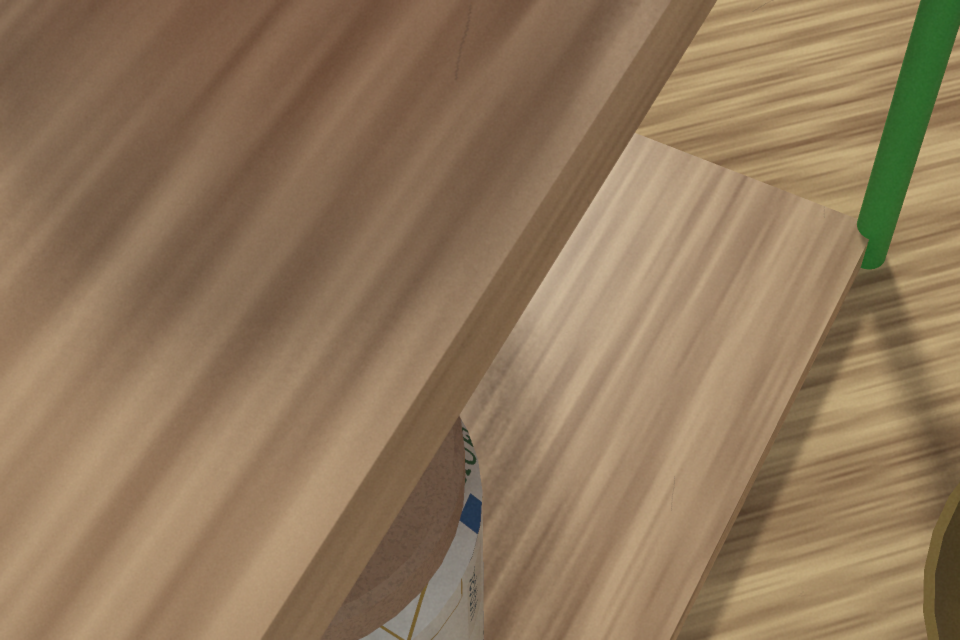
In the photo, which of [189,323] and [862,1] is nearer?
[189,323]

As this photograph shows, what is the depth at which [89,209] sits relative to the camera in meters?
0.18

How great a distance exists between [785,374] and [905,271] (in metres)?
0.07

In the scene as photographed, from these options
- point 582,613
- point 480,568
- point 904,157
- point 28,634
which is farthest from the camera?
point 904,157

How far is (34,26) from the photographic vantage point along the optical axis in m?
0.19

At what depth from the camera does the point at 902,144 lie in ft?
1.68

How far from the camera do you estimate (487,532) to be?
493 mm

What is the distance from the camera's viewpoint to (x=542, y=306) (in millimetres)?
538

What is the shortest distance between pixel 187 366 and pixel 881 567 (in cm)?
37.3

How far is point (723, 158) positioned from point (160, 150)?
0.43m

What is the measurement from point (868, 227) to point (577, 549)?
147 millimetres

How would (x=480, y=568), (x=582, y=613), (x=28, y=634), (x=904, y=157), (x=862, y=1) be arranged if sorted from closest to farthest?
(x=28, y=634) < (x=480, y=568) < (x=582, y=613) < (x=904, y=157) < (x=862, y=1)

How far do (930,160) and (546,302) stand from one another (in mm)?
152

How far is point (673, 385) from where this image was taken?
52.1 centimetres

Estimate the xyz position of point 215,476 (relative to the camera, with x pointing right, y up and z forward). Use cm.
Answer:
(-2.5, -1.5, 16.0)

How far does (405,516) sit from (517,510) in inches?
6.60

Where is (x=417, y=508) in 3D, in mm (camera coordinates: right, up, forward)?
(-12, -37, 334)

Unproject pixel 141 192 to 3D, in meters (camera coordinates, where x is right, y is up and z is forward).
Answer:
(-0.035, 0.013, 0.180)

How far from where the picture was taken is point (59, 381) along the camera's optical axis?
6.55 inches

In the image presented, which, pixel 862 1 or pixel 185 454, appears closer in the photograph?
pixel 185 454

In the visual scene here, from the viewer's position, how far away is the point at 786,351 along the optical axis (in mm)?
528

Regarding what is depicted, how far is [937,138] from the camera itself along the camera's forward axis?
596 millimetres

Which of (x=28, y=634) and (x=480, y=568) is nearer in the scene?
(x=28, y=634)
